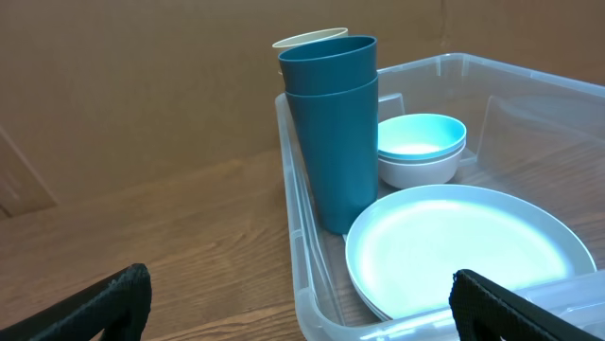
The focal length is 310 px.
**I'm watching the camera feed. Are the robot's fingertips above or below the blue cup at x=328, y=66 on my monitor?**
below

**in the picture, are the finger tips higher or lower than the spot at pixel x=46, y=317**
higher

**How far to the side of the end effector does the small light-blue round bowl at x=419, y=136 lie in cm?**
right by 16.4

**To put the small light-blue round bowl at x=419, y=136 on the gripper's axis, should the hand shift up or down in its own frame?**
down

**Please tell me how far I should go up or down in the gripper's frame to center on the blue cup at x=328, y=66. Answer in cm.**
up by 4.0

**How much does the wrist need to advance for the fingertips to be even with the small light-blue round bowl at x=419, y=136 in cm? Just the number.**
34.3

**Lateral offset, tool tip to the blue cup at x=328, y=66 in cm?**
right by 2.0

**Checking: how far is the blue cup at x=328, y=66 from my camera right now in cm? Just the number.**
24.3

